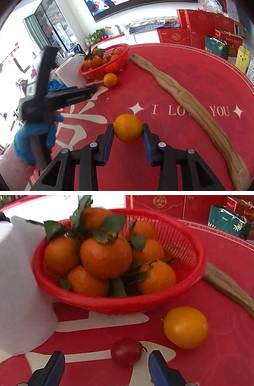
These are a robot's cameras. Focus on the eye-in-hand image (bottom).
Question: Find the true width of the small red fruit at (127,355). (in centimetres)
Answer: 2.4 centimeters.

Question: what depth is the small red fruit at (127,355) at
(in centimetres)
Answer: 11.8 centimeters.

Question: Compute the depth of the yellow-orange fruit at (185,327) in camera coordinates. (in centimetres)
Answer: 11.2 centimeters.

